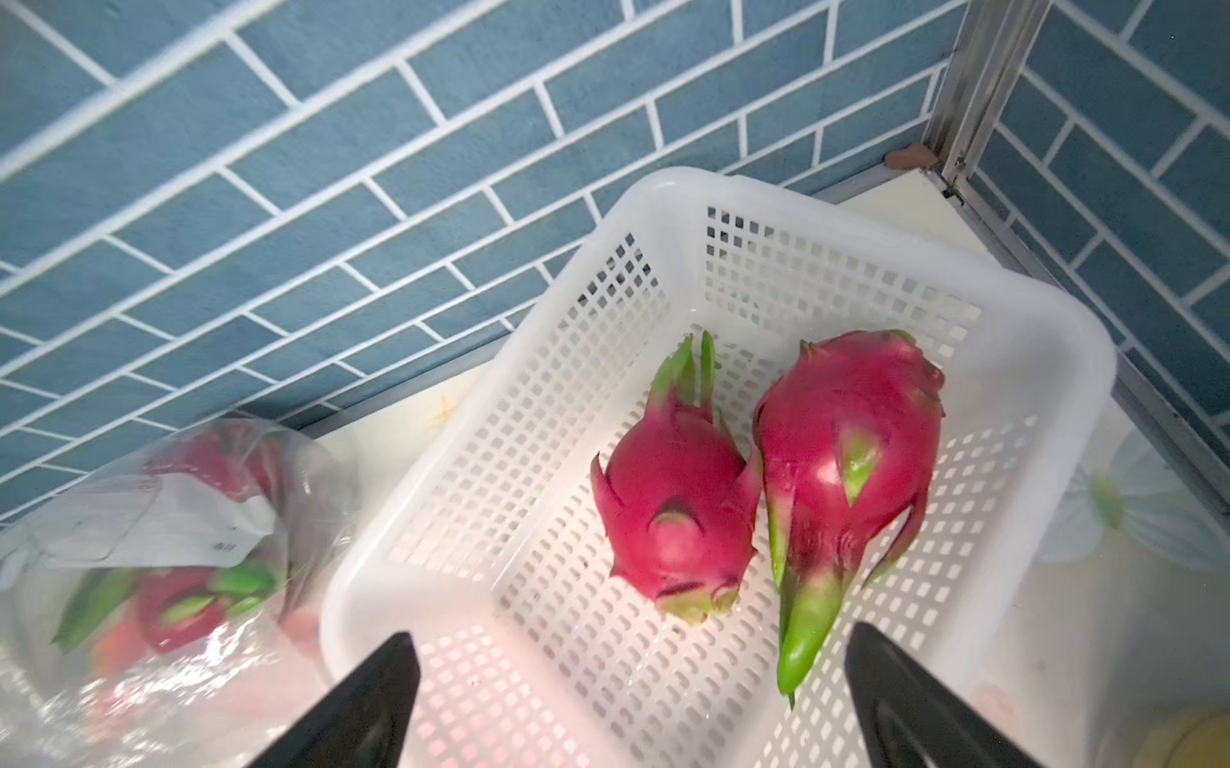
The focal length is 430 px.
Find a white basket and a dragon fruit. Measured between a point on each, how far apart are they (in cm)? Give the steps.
White basket: pixel (561, 678), depth ≈ 30.0 cm
Dragon fruit: pixel (676, 489), depth ≈ 22.4 cm
Offset across the image ≈ 15.5 cm
Depth offset = 30.0 − 22.4 = 7.6 cm
Straight-line distance = √(offset across the image² + depth offset²) = √(15.5² + 7.6²) = 17.3 cm
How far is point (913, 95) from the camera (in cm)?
33.0
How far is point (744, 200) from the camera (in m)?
0.274
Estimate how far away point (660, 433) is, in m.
0.242
